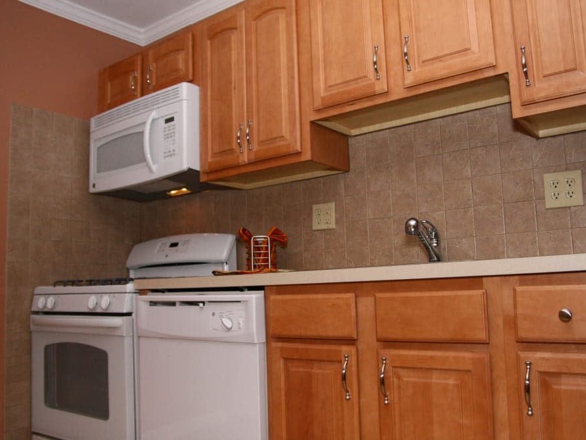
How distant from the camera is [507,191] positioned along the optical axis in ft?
6.44

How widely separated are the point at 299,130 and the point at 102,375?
132 cm

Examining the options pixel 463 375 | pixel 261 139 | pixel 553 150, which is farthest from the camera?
pixel 261 139

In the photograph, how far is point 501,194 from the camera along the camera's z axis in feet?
6.48

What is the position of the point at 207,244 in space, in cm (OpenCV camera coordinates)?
(-41, 12, 261)

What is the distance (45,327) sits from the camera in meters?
2.51

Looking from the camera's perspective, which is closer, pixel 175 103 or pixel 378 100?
pixel 378 100

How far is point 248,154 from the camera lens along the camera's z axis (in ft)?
7.58

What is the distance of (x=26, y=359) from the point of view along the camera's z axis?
102 inches

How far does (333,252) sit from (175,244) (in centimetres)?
85

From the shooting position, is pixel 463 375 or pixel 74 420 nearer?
pixel 463 375

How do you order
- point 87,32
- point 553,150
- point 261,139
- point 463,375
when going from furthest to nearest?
point 87,32
point 261,139
point 553,150
point 463,375

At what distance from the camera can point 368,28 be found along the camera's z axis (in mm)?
1959

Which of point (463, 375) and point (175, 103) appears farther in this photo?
point (175, 103)

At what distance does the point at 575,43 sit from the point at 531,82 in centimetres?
15

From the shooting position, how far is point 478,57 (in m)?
1.72

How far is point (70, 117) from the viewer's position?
2866mm

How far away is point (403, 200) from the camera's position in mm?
2202

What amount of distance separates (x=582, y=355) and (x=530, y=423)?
0.21 m

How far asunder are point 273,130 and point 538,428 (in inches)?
56.4

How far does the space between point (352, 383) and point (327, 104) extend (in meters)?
1.03

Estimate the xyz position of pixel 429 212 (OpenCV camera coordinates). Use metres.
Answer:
(0.54, -0.03, 2.13)

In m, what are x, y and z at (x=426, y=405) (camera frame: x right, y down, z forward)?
(0.37, 0.51, 1.47)
